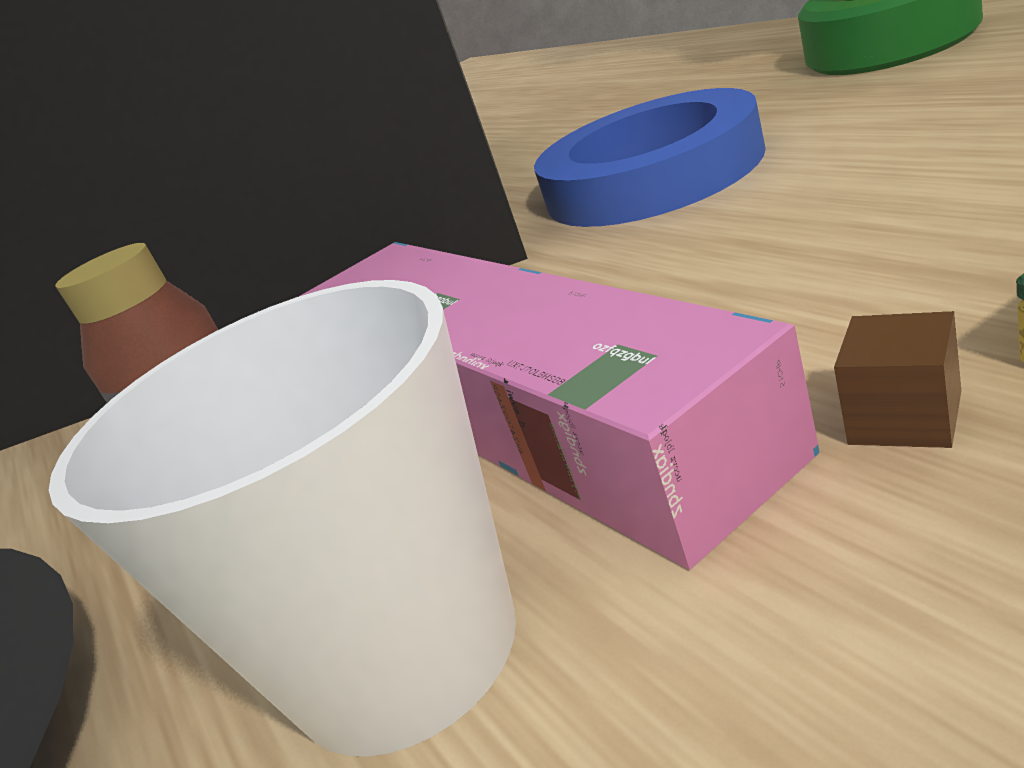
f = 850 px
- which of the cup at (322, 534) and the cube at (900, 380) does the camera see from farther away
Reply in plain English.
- The cube is farther.
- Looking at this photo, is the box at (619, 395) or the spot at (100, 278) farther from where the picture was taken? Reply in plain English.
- The spot at (100, 278).
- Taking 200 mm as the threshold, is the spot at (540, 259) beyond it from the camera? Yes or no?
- yes
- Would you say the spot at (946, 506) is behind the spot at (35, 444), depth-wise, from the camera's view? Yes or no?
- no
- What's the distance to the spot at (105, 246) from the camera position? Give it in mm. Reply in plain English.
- It's 374 mm away.
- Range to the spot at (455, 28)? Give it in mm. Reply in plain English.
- The camera is 3354 mm from the spot at (455, 28).
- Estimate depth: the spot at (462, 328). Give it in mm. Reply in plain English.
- I'd estimate 255 mm.
